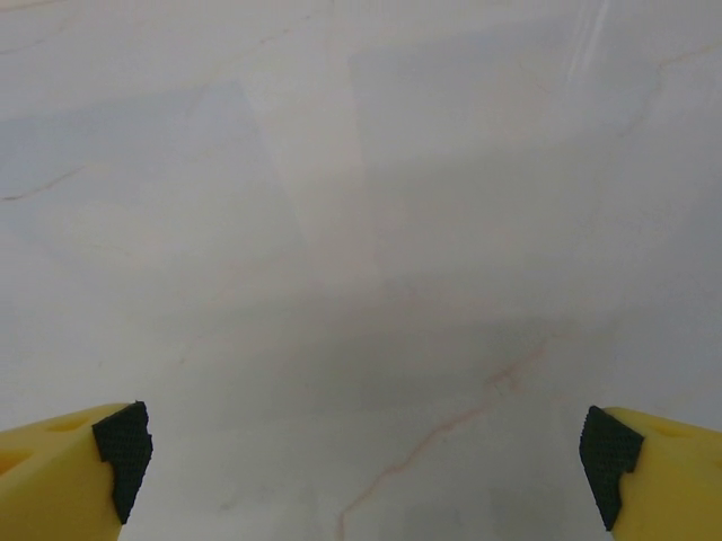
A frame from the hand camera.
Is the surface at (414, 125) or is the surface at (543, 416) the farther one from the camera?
the surface at (414, 125)
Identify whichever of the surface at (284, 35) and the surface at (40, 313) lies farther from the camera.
the surface at (284, 35)
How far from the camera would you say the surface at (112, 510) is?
0.083 meters
